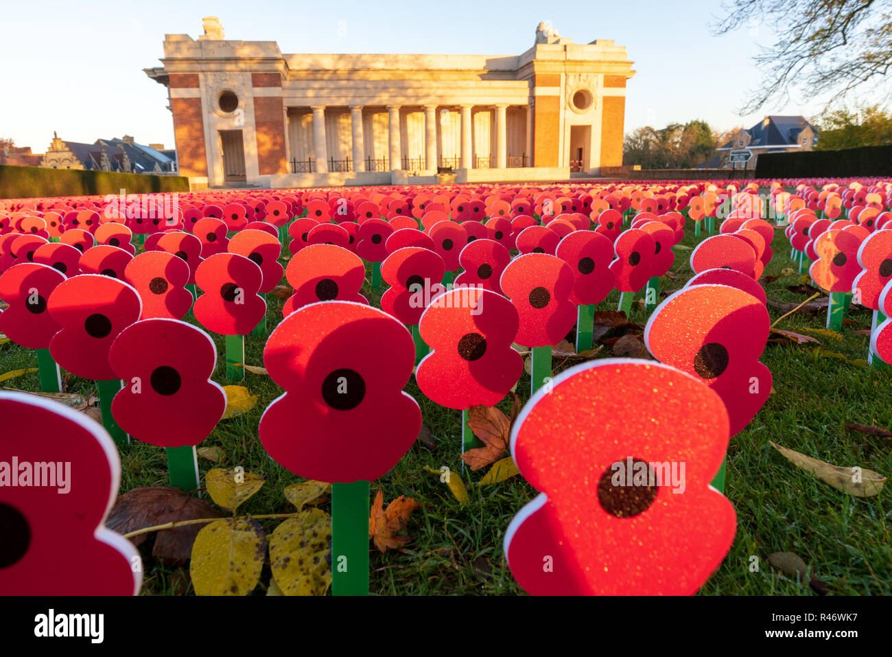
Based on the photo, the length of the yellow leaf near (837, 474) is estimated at 100mm.
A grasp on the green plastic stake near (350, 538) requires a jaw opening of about 22mm.
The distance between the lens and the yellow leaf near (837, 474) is 500mm.
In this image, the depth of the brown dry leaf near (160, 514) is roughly 460mm.
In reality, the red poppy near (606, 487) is 115mm wide.
